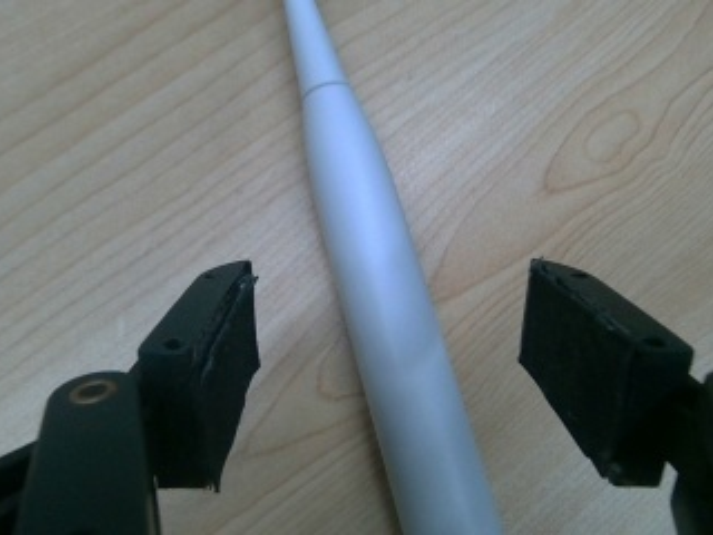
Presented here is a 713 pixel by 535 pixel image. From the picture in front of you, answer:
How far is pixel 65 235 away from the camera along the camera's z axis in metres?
0.147

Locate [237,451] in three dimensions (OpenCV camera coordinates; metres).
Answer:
(-0.035, 0.054, 0.140)

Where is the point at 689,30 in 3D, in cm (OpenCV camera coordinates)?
(12.1, -8.7, 17.9)

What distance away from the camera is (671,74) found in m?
0.175

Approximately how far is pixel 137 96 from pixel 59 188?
3.9 centimetres

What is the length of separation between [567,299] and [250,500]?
4.12 inches

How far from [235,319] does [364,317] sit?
0.050m

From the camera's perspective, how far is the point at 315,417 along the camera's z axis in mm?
143

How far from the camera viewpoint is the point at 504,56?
171mm

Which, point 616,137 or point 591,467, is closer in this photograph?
point 591,467

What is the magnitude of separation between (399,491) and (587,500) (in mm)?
61

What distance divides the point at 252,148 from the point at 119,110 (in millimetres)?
46

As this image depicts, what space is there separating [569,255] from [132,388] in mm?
138

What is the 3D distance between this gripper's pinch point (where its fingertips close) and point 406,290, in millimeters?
19

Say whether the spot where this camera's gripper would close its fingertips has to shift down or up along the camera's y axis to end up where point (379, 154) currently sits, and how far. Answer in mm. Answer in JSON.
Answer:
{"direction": "up", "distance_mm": 40}

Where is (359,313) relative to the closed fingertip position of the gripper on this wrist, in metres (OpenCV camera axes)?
(-0.005, 0.005, 0.017)

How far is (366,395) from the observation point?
0.145 meters

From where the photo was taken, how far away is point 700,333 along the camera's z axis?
15.7cm

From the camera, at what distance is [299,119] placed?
160mm

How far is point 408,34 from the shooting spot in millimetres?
170

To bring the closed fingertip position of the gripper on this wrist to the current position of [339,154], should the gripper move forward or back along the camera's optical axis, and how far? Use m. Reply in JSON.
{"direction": "forward", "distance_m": 0.023}

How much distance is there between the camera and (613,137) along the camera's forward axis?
0.552ft

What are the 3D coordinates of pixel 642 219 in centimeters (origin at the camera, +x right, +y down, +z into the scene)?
(9.5, -1.6, 16.3)
